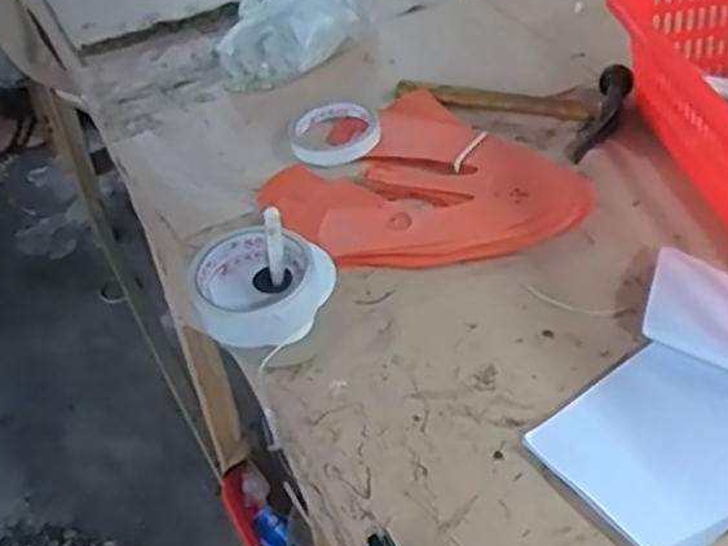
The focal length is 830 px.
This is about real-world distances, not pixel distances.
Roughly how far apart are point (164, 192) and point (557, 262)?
13.61 inches

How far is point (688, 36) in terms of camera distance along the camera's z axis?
2.538 ft

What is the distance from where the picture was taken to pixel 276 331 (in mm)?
566

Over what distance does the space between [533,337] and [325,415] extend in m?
0.17

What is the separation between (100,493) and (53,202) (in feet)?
2.38

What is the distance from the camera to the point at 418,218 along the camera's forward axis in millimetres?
717

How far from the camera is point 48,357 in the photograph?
1.57m

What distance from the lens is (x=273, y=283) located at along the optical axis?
0.61 metres

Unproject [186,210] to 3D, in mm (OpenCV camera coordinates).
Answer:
(-154, -55, 725)

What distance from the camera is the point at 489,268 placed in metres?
0.68

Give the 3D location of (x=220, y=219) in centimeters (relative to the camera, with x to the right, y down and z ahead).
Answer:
(-12.6, -4.7, 73.2)

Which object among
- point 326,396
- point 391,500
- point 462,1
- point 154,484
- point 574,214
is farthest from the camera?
point 154,484

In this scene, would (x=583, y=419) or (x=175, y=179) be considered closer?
(x=583, y=419)

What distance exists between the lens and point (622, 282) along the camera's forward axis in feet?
2.14

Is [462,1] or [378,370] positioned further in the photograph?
[462,1]

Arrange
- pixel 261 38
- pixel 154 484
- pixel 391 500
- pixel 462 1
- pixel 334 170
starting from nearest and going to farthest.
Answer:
pixel 391 500 < pixel 334 170 < pixel 261 38 < pixel 462 1 < pixel 154 484

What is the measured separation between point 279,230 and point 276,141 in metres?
0.27

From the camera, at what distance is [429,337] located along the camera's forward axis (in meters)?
0.63

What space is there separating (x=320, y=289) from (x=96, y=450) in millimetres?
990

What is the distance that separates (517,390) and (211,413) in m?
0.58

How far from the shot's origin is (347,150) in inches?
31.15

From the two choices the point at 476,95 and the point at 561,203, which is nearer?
the point at 561,203

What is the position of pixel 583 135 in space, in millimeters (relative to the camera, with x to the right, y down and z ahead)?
(211, -132, 793)
